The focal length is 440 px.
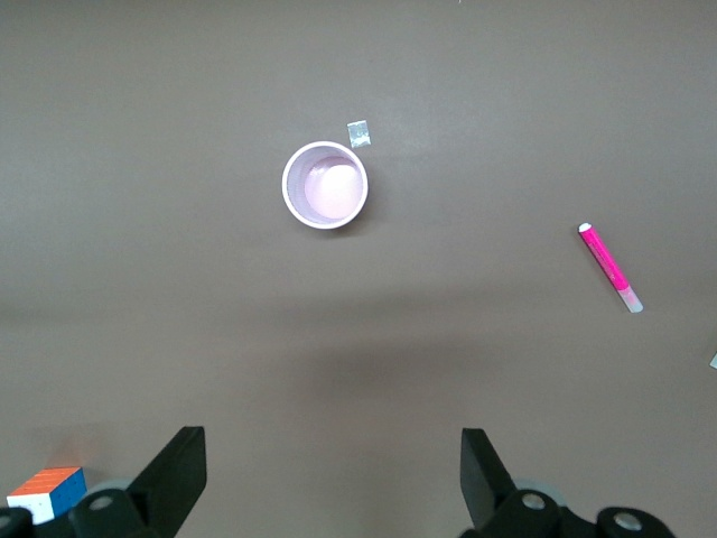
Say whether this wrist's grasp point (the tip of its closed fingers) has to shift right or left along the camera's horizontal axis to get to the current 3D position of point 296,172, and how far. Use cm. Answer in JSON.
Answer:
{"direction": "left", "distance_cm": 6.3}

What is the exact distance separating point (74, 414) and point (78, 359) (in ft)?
0.278

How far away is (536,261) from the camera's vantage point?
54.8cm

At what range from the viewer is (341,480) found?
2.008 feet

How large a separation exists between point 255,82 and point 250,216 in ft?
0.542

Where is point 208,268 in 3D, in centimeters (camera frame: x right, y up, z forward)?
(-20.2, 0.7, 57.4)

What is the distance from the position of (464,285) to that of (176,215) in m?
0.384

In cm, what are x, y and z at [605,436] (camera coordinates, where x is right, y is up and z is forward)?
(32.8, -21.9, 57.9)

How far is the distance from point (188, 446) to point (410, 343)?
0.456 m

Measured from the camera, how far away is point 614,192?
529 mm

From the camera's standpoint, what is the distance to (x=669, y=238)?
534 mm

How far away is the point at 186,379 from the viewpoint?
60.1cm

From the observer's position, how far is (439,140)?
1.743 feet

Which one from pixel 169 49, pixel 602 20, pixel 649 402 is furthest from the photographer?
pixel 649 402

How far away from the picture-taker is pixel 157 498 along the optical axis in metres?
0.116

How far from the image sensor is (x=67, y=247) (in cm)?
58.0

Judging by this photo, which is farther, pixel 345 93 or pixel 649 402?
pixel 649 402

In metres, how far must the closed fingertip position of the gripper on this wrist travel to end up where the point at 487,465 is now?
0.063

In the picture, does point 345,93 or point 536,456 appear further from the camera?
point 536,456

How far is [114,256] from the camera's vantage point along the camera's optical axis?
57.8 centimetres

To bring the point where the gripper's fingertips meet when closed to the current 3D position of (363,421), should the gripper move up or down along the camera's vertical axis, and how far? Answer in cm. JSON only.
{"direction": "down", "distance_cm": 14.1}

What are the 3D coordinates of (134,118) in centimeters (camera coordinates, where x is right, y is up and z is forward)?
(-28.8, 19.8, 54.7)

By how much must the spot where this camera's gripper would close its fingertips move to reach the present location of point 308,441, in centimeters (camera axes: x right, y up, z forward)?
(-6.4, -17.1, 44.1)

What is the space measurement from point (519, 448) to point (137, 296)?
0.559 metres

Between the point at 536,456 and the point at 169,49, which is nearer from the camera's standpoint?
the point at 169,49

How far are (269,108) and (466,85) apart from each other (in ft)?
0.794

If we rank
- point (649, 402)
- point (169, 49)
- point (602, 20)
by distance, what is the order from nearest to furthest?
point (602, 20) → point (169, 49) → point (649, 402)
